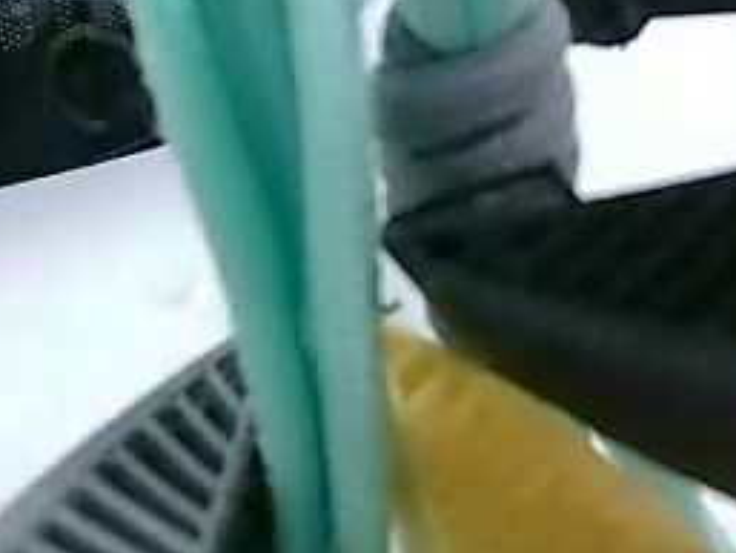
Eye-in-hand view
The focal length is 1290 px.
Q: If I'm looking through this camera, how far away is the spot at (319, 462), in cm? Roughly is fine.
A: 11 cm.
Q: The spot at (1, 462) or the spot at (216, 465): which one is nearer the camera?
A: The spot at (216, 465).
Q: How far apart, point to point, are the spot at (210, 497) and the spot at (319, 462), in cm? Roughly is fine.
A: 1 cm.
Q: What's the camera's distance to the spot at (365, 497), in cm? Roughly is fine.
A: 11 cm.
Q: the depth at the spot at (210, 497), in cm? Roughly is fine.
A: 10 cm.
Q: How far away from the viewer does the spot at (52, 38) sit, in cm? Roughly is fine.
A: 61 cm.
